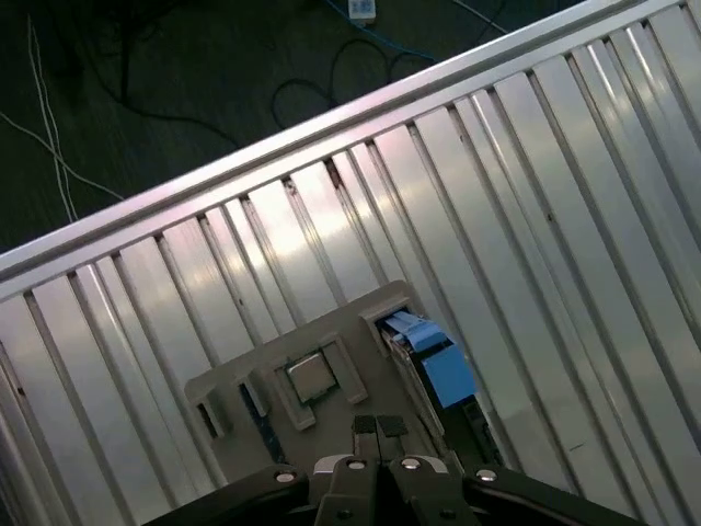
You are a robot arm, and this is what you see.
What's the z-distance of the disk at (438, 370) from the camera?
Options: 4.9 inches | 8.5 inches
8.5 inches
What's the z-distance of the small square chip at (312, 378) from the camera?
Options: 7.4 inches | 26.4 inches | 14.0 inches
14.0 inches
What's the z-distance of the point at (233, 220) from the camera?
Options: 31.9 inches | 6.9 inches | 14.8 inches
14.8 inches
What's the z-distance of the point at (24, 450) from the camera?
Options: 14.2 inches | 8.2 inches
14.2 inches
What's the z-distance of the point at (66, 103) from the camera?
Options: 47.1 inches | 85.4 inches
47.1 inches
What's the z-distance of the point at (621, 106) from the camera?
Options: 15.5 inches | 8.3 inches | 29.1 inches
15.5 inches
